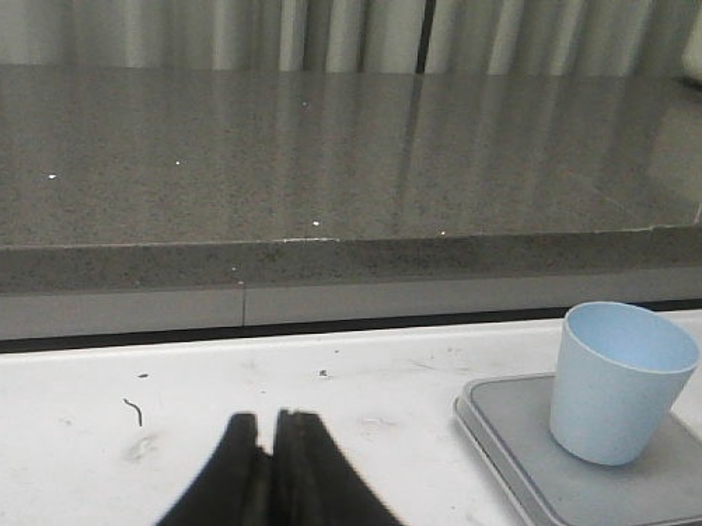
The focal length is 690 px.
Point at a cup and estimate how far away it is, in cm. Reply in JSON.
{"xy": [600, 371], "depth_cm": 39.2}
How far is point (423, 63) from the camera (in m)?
1.185
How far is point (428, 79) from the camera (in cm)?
112.8
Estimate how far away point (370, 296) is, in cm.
61.4
